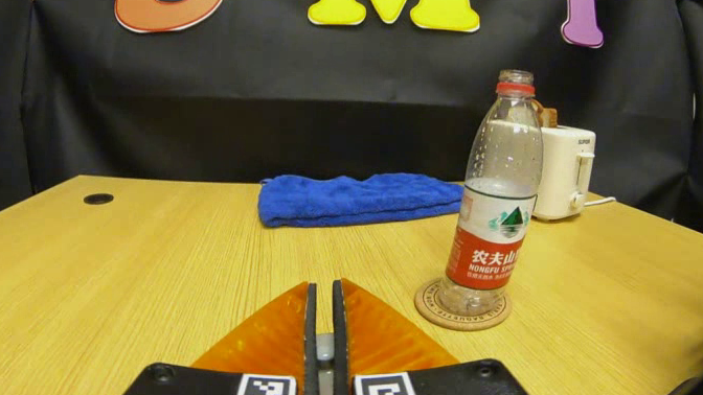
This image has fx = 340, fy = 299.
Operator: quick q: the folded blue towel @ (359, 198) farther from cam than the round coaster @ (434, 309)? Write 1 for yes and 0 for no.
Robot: 1
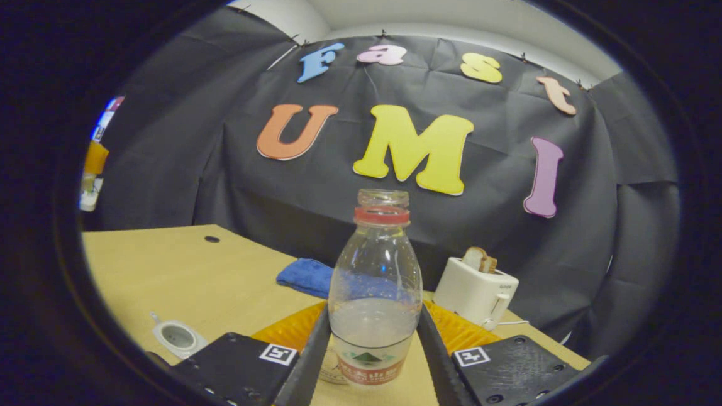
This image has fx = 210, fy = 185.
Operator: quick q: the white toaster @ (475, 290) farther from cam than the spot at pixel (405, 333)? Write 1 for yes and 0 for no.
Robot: 1
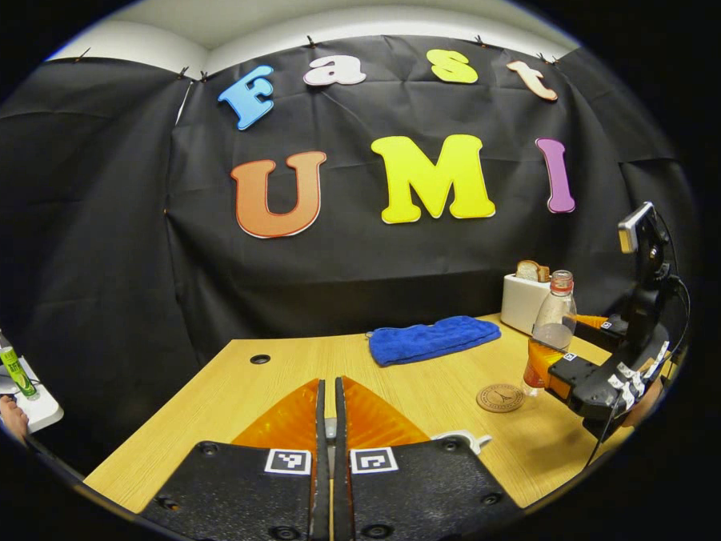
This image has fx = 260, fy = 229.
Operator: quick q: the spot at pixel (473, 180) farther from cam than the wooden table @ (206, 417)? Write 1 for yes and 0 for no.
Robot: 1
